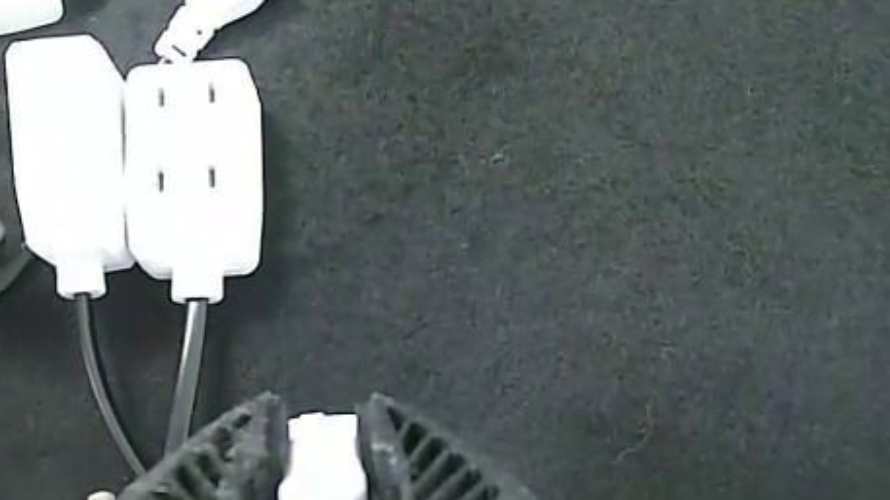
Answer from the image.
Can the hand, opened 2 centimetres, get around the white slotted socket block at 191,176?
Nope.

What depth does the camera see the white slotted socket block at 191,176 at? (Unit: centimeters) Just the number.
20.1

What is the maximum extent of the white slotted socket block at 191,176? (Unit: centimeters) Just the number.
5.6

What's the physical length of the plain white oblong block at 67,168? (Unit: centimeters) Just the number.
5.7

How far back from the lens is the plain white oblong block at 67,168? (Unit: centimeters) Just the number.
19.3

